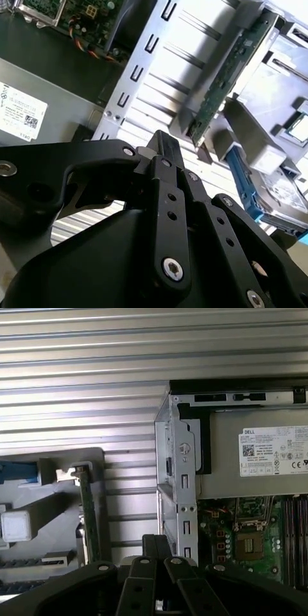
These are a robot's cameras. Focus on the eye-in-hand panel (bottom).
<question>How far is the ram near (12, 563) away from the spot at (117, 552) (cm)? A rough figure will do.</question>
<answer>About 15 centimeters</answer>
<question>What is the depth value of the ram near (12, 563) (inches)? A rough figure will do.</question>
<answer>About 14 inches</answer>
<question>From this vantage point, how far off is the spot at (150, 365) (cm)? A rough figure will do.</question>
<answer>About 37 centimeters</answer>
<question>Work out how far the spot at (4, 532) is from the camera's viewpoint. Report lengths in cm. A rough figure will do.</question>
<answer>About 23 centimeters</answer>
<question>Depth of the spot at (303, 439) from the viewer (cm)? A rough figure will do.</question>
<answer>About 23 centimeters</answer>
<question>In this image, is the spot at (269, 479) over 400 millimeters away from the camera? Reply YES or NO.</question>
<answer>NO</answer>
